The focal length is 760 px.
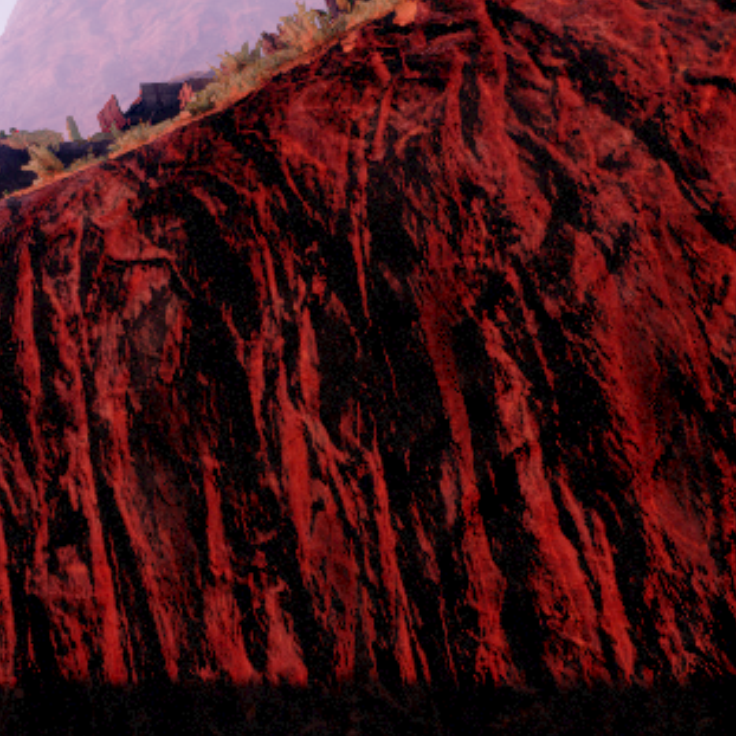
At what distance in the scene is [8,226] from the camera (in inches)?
206

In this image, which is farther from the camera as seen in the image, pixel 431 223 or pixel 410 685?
pixel 431 223

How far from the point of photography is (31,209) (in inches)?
208

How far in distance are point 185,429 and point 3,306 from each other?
5.20 ft

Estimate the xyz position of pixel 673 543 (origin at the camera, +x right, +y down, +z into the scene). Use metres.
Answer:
(1.28, 0.75, 3.18)

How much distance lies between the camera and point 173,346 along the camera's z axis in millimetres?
4182

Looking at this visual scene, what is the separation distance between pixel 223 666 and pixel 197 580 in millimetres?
467

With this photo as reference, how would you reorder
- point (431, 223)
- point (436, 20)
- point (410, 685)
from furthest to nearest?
point (436, 20)
point (431, 223)
point (410, 685)

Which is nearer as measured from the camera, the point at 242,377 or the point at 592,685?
the point at 592,685

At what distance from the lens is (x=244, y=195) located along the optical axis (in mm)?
4445

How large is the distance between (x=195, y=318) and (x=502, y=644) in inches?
92.3

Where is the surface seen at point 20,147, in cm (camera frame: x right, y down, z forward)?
(-649, -401, 1440)

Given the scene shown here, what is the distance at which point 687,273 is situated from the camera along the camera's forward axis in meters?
3.51

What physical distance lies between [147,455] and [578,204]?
8.29 feet

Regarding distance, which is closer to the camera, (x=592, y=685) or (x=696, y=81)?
(x=592, y=685)

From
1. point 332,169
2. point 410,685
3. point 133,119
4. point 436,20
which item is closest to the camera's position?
point 410,685

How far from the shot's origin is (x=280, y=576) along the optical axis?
143 inches

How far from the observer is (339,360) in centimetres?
384

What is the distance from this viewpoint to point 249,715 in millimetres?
3484

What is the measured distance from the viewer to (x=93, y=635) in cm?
387

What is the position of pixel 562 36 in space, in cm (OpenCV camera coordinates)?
(104, -176, 436)

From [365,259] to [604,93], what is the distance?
144 cm

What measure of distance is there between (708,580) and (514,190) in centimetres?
202
